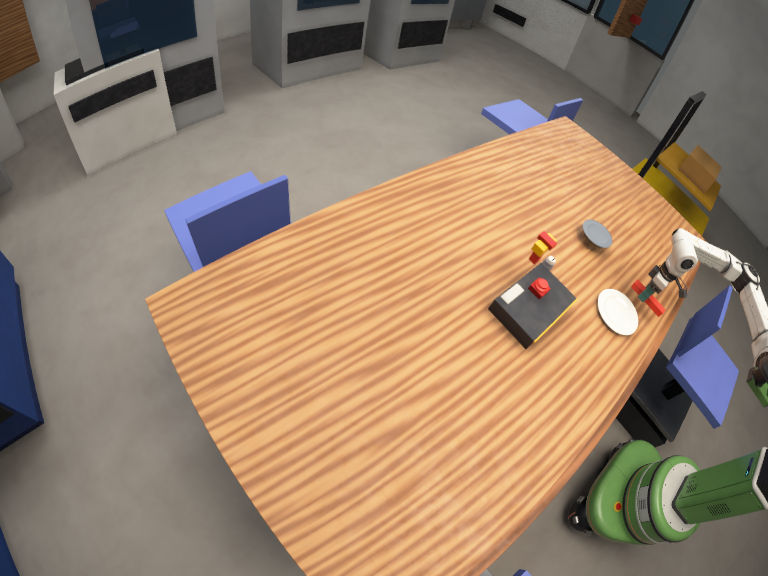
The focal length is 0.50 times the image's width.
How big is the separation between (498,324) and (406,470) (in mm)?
478

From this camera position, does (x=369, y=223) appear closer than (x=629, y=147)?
Yes

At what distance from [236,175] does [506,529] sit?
8.170ft

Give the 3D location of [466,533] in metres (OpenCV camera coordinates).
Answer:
(0.185, 0.550, 0.733)

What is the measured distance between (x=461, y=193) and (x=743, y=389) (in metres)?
2.904

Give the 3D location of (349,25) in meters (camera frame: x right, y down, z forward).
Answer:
(-0.316, -2.402, 2.965)

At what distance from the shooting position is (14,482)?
1127mm

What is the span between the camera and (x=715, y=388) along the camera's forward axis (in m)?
1.335

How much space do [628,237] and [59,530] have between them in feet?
9.430

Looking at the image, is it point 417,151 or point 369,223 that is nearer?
point 369,223

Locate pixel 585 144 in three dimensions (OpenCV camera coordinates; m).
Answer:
(1.048, -0.746, 1.727)

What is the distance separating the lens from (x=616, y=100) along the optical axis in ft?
13.887

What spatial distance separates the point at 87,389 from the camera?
1.500 meters

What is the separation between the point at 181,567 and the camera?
117.2 cm

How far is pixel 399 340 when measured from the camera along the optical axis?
0.980 m

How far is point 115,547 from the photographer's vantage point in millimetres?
1138

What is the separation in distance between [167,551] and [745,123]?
633.1 centimetres

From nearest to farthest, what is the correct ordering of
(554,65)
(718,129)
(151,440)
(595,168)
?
(151,440) → (595,168) → (718,129) → (554,65)

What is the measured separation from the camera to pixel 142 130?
236.5cm

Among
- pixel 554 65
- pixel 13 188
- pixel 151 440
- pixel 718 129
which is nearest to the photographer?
pixel 151 440

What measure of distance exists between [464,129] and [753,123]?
376.2 cm

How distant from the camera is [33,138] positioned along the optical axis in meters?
2.464

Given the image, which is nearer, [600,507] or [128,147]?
[600,507]
